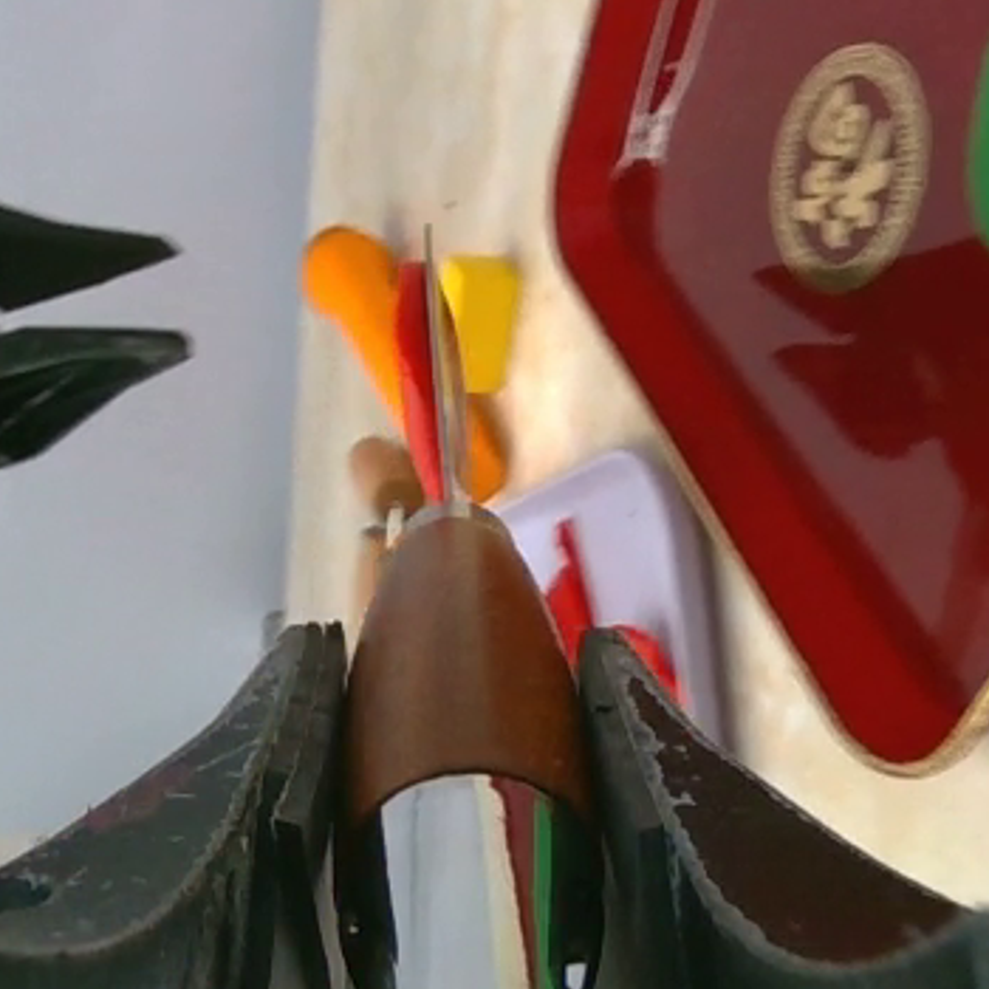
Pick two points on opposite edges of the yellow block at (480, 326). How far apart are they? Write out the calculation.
Physical span ≈ 5.5 cm
Edge pixels: (480, 258), (480, 394)
Span in the image = 394 − 258 = 136 px
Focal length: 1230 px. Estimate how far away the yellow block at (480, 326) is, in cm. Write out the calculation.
Depth = focal length × physical span ÷ span in the image = 1230 × 5.5 ÷ 136 = 49.7 cm
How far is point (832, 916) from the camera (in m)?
0.07
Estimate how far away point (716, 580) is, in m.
0.34
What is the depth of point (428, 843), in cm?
10.8
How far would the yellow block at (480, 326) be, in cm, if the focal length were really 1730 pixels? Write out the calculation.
Depth = focal length × physical span ÷ span in the image = 1730 × 5.5 ÷ 136 = 70.0 cm
